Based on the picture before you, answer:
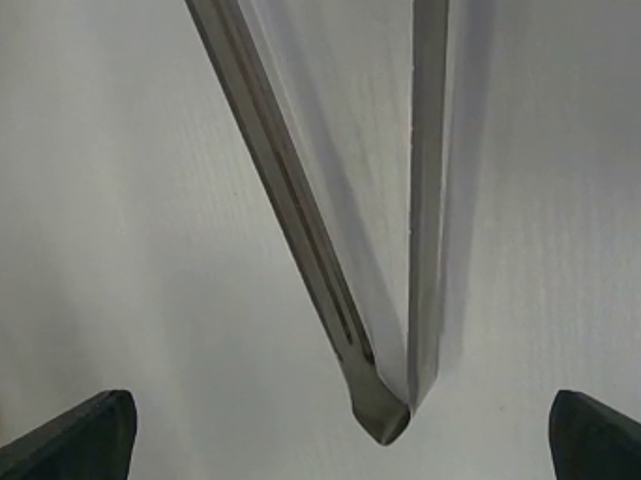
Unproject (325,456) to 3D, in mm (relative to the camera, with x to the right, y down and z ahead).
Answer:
(2, 84, 279)

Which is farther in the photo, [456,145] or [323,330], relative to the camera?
[323,330]

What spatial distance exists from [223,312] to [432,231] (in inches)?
3.66

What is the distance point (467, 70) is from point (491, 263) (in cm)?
5.7

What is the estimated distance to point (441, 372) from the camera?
241mm

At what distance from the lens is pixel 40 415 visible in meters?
0.359

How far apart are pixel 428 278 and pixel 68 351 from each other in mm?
182

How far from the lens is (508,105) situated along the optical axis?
20.3cm

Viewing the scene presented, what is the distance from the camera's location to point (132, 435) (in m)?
0.151

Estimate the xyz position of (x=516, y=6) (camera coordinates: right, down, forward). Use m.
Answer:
(0.051, -0.060, 0.194)

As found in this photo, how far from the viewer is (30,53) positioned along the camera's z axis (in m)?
0.278

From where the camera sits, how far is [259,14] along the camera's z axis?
0.752 feet

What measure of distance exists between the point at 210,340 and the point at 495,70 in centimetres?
15.0

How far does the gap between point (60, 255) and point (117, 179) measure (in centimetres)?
5.3

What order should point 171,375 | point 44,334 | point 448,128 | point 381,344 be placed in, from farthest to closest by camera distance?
point 44,334, point 171,375, point 381,344, point 448,128

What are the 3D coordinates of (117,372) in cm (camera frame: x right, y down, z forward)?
(-8.9, 5.8, 31.9)

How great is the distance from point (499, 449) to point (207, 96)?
0.153 meters

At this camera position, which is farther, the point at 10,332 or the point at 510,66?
the point at 10,332

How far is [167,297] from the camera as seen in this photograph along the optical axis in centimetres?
28.9

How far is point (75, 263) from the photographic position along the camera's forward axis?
0.307 m

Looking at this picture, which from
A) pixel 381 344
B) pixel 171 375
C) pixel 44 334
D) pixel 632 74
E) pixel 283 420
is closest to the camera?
pixel 632 74

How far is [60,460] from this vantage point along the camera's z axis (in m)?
0.111

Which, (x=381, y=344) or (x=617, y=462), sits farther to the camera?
(x=381, y=344)
